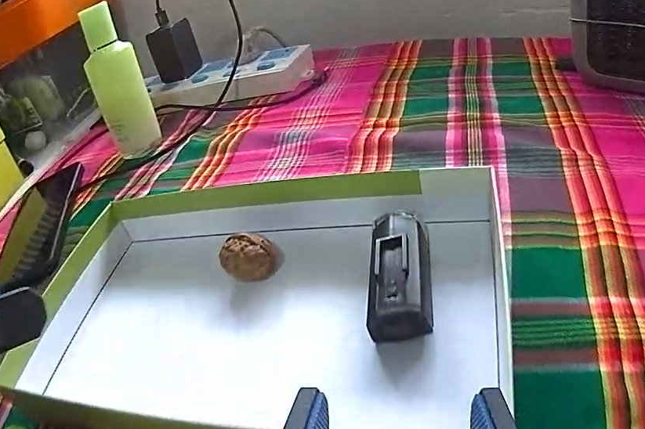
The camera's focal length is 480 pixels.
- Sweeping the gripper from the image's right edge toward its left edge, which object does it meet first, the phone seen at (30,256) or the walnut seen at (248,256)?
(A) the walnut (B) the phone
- (A)
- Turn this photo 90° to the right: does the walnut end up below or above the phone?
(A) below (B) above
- (A)
